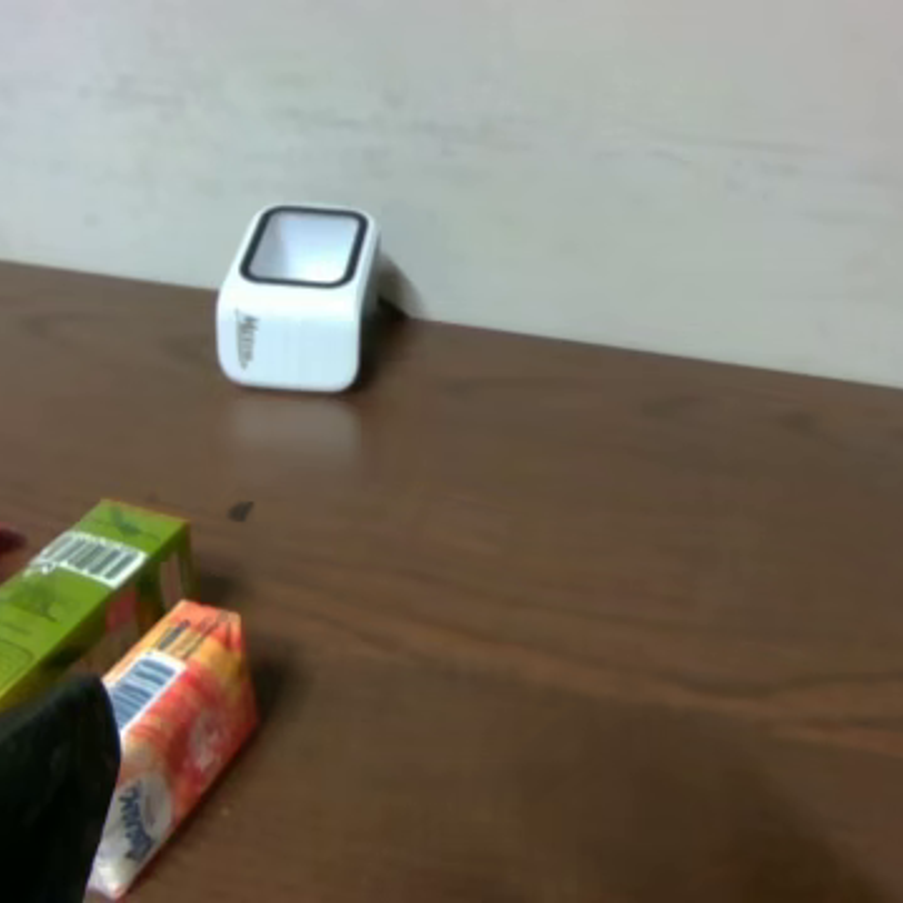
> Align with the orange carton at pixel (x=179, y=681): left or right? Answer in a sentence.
From the hand's current position, the orange carton at pixel (x=179, y=681) is to the left.
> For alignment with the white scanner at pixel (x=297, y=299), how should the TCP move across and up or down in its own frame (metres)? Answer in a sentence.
In the end effector's frame, pointing the fingers straight at the white scanner at pixel (x=297, y=299) calls for a shift of 0.13 metres to the left and 0.05 metres down.
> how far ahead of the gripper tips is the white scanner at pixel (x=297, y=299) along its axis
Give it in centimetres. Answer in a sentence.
The fingertips would draw level with the white scanner at pixel (x=297, y=299) after a forward move of 41 centimetres.
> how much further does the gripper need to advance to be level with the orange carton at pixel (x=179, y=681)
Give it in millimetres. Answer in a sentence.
Ignoring sideways offset, the orange carton at pixel (x=179, y=681) is ahead of the fingertips along the tool axis by 117 millimetres.
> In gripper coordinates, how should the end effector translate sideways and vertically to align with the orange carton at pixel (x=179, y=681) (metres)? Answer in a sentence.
In the end effector's frame, pointing the fingers straight at the orange carton at pixel (x=179, y=681) calls for a shift of 0.10 metres to the left and 0.09 metres down.
